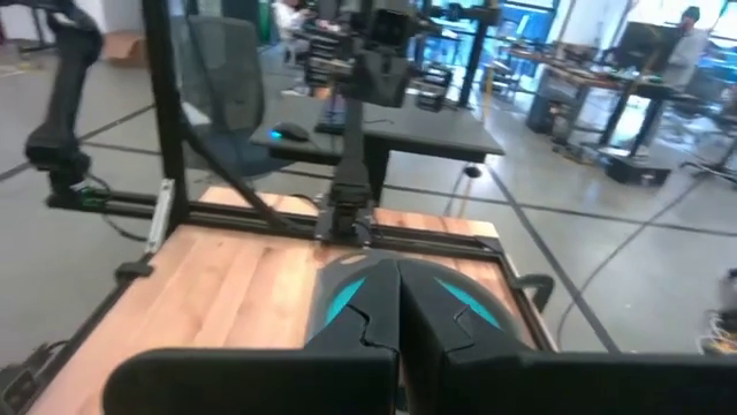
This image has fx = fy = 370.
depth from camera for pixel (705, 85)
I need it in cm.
425cm.
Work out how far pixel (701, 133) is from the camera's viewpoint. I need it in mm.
4901mm.
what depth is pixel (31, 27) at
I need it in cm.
418cm.
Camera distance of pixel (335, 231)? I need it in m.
0.83m.
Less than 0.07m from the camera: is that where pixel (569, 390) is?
Yes.
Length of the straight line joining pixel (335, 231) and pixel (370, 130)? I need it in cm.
40cm.
